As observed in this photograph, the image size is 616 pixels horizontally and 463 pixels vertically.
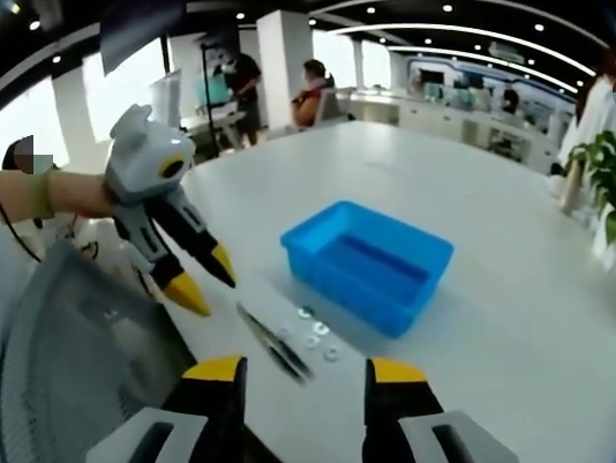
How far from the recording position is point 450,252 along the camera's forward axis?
0.791 feet

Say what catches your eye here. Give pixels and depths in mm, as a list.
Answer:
- tweezers [276,350]: 218 mm

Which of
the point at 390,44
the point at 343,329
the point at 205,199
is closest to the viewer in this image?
the point at 343,329

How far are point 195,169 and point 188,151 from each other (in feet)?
1.95

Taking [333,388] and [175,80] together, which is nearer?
[333,388]

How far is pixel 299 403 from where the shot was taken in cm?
17.2

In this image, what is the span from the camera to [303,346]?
22.1 cm

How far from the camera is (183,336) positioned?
0.754 ft

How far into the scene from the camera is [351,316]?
9.73 inches

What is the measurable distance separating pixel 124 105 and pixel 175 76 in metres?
3.41

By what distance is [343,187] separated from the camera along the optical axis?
511 mm

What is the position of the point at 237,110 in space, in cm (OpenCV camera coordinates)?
(-70.8, -122.5, 218.1)

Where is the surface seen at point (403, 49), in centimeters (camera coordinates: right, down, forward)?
(238.5, -455.4, 450.8)

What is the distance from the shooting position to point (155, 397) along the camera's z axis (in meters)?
0.15

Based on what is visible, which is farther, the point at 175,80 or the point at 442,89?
the point at 442,89

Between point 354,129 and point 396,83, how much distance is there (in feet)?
18.04

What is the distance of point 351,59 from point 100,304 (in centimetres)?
601.4

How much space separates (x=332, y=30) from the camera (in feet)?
12.66
